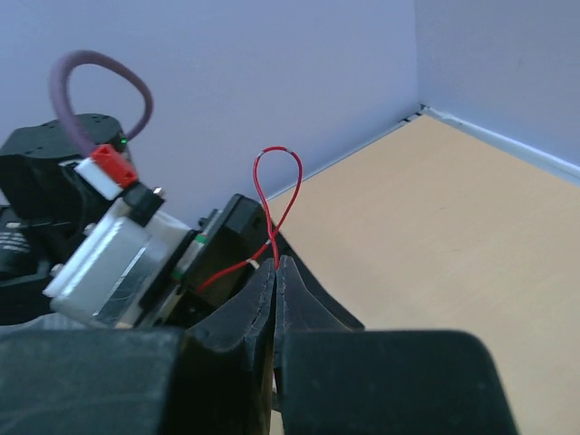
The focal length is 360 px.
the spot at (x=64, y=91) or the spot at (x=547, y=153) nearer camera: The spot at (x=64, y=91).
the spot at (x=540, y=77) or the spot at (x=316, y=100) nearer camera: The spot at (x=540, y=77).
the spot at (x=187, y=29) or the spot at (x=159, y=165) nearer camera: The spot at (x=187, y=29).
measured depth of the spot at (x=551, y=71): 482 mm.
